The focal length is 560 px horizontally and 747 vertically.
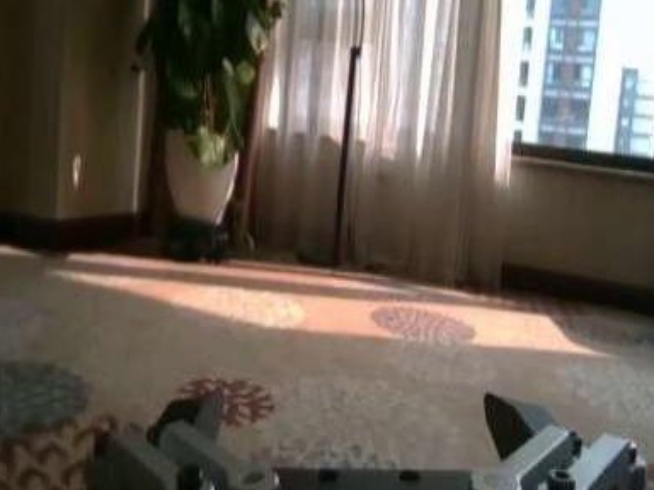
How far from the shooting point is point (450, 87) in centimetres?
253.1

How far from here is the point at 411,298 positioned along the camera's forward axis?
2170mm

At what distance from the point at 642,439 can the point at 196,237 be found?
63.84 inches

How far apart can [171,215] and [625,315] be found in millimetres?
1934

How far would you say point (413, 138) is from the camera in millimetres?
2612

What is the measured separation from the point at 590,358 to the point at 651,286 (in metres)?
0.919

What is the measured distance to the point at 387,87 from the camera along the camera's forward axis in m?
2.652

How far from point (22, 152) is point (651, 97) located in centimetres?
270.2

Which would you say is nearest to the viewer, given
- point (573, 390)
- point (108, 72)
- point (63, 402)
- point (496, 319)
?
point (63, 402)

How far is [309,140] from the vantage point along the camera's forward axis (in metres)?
2.797

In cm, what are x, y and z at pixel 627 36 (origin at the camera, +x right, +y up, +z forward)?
(137.5, 71.9, 250.2)

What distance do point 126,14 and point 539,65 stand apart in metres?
1.902

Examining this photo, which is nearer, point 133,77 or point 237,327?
point 237,327

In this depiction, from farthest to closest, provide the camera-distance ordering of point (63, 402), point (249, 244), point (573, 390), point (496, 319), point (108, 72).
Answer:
1. point (249, 244)
2. point (108, 72)
3. point (496, 319)
4. point (573, 390)
5. point (63, 402)

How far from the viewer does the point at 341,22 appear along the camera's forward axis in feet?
8.909

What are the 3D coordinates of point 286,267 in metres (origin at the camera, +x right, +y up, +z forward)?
(-0.174, -0.071, 2.373)

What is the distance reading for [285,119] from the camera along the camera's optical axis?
2830mm

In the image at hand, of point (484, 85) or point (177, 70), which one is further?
point (484, 85)

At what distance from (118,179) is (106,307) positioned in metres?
1.002

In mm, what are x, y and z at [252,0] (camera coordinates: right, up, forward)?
(-296, 728, 2165)

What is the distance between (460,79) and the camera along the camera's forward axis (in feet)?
8.259

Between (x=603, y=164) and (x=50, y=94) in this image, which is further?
(x=603, y=164)

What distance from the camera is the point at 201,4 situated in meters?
2.055
